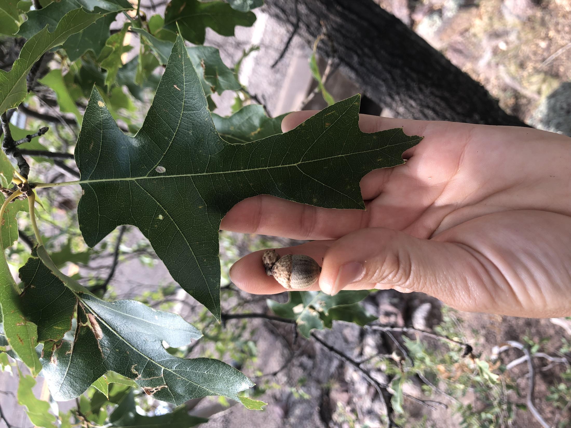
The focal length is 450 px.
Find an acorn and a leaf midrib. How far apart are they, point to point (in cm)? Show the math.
Acorn: pixel (291, 269), depth ≈ 16.7 cm
Leaf midrib: pixel (247, 169), depth ≈ 15.5 cm
Offset across the image ≈ 3.9 cm
Depth offset = 16.7 − 15.5 = 1.2 cm
Straight-line distance = √(offset across the image² + depth offset²) = √(3.9² + 1.2²) = 4.1 cm
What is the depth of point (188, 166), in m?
0.15
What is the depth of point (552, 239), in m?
0.15
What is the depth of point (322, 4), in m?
0.24
